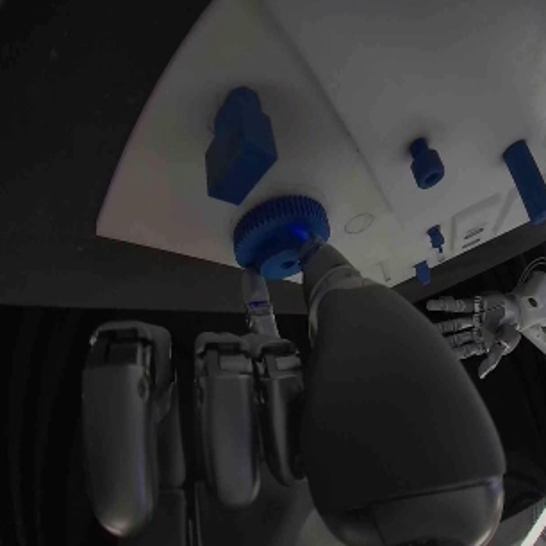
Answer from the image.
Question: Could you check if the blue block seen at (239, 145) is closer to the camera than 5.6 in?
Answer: Yes.

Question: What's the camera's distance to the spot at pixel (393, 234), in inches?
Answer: Around 7.6 in.

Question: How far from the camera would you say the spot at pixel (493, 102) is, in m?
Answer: Around 0.064 m.

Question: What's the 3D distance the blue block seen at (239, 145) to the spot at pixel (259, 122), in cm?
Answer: Around 1.2 cm.

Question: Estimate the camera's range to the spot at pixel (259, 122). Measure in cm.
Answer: Around 7.1 cm.

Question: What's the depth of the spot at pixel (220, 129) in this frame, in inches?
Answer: Around 3.0 in.

